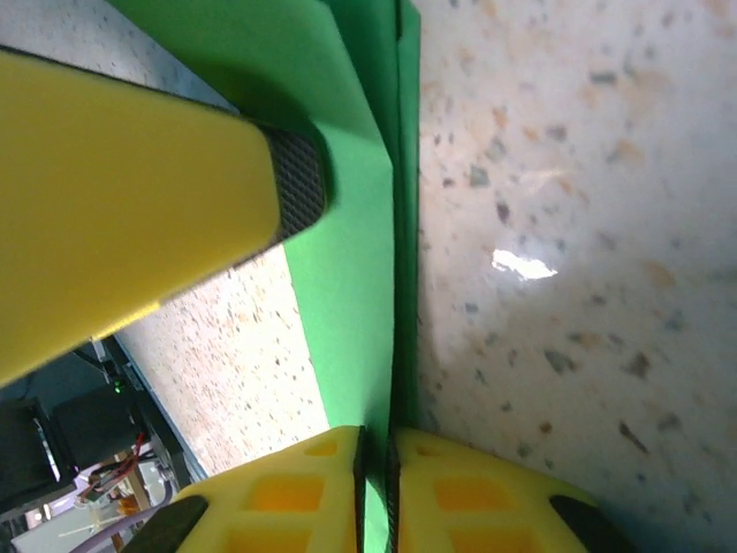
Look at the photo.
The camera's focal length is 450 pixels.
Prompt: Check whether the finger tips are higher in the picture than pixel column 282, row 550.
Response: Yes.

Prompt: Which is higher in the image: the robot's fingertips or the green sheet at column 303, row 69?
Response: In the image, the green sheet at column 303, row 69 appears higher than the robot's fingertips.

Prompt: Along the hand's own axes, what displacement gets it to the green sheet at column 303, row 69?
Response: You'd move 0.4 inches left, 2.8 inches up and 0.2 inches forward.

